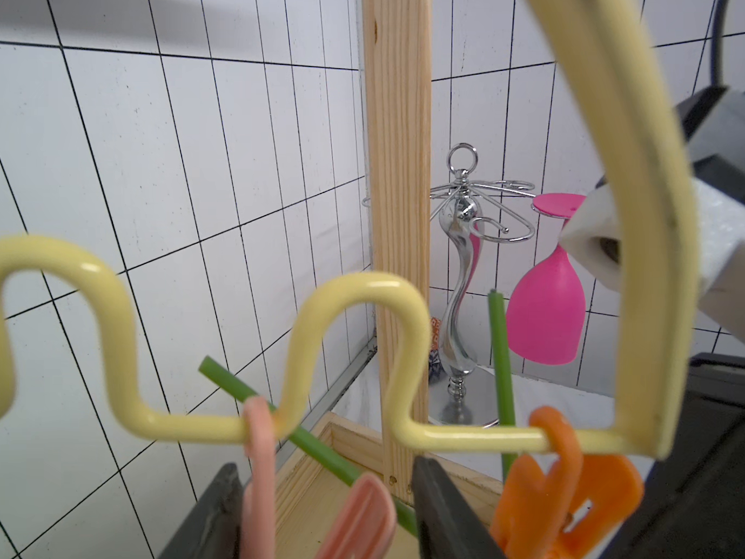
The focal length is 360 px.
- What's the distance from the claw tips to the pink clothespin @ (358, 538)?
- approx 1.7 centimeters
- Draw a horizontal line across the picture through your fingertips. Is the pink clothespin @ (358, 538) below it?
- yes
